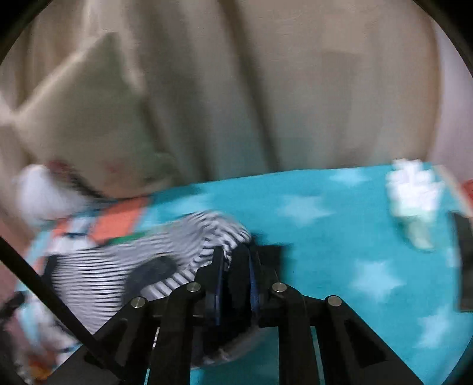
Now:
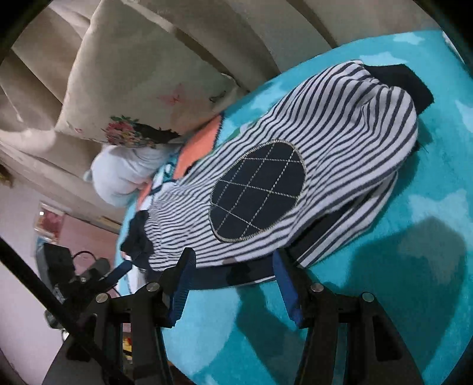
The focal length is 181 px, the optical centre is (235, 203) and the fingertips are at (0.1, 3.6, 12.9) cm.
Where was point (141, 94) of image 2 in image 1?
[89, 149]
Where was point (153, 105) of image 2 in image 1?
[95, 164]
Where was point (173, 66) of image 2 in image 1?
[124, 137]
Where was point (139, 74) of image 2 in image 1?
[94, 129]
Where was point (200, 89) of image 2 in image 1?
[137, 167]
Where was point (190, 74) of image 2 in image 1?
[134, 151]
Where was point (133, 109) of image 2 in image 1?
[77, 158]
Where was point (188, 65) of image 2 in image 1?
[135, 143]
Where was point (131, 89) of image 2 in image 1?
[82, 140]
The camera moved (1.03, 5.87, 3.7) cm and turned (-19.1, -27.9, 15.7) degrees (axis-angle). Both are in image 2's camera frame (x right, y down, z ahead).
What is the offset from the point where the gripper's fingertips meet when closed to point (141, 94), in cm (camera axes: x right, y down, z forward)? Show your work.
Match in image 1: (89, 149)
Lens distortion: too large to triangulate
Depth by eye ~ 20.9 cm
Right of the camera ~ -14.0 cm
Down from the camera ~ -16.2 cm
Offset = (right, down, depth) - fingertips = (-14.0, -16.2, 20.9) - (0.1, 3.6, 12.9) = (-14.1, -19.8, 8.0) cm
Would closing now pinch that exact spot? no
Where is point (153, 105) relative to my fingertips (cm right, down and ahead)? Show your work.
Match in image 1: (95, 164)
Lens distortion: too large to triangulate
Depth by eye ~ 23.6 cm
Right of the camera ~ -12.9 cm
Down from the camera ~ -15.6 cm
Offset = (right, down, depth) - fingertips = (-12.9, -15.6, 23.6) - (0.1, 3.6, 12.9) = (-13.0, -19.2, 10.7) cm
Would closing now pinch that exact spot? no
